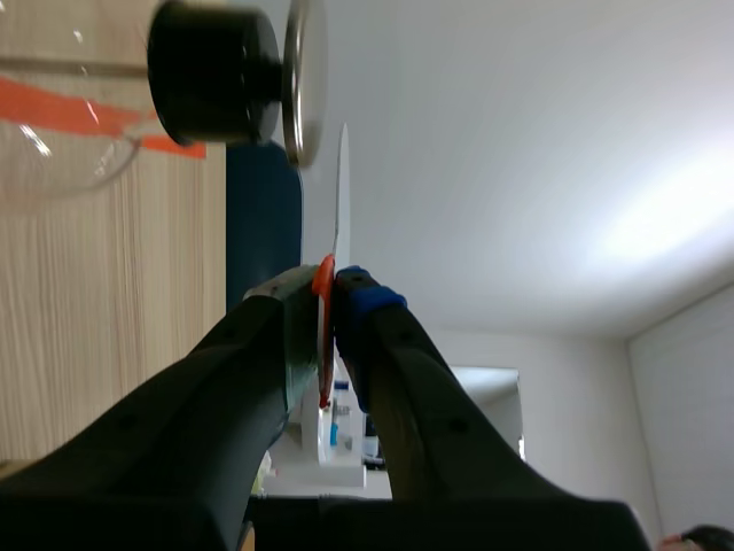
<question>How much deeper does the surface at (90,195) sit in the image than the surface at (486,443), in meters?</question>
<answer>0.20 meters</answer>
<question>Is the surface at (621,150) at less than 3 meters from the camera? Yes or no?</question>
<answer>Yes</answer>
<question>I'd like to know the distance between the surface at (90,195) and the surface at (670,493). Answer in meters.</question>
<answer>2.91 meters</answer>
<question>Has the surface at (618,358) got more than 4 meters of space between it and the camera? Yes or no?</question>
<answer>No</answer>
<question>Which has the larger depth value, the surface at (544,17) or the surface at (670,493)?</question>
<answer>The surface at (670,493)</answer>
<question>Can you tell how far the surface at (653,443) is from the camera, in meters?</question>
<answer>2.46 meters</answer>
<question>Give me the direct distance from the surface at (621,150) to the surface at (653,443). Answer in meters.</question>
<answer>1.88 meters</answer>
